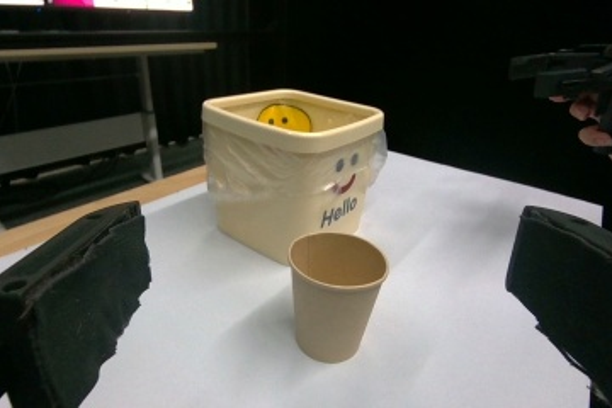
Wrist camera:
**Question:** If the fingers spread to 4.5 centimetres, is the tan cup narrow enough for them? True or false?
**Answer:** False.

**Question:** Toward the bin at [296, 147]: does the yellow smiley disc go closer to the camera or farther from the camera?
**Answer:** Closer.

**Question:** What 3D move in camera directions (left/right, up/down, forward/back) takes the tan cup at [339, 264] to the position of the yellow smiley disc at [286, 116]?
**Answer:** 5 centimetres to the left; 17 centimetres up; 18 centimetres forward.

**Question:** Vertical direction only, in the image: which way is the bin at [296, 147] from the tan cup, up or down?
**Answer:** Up.

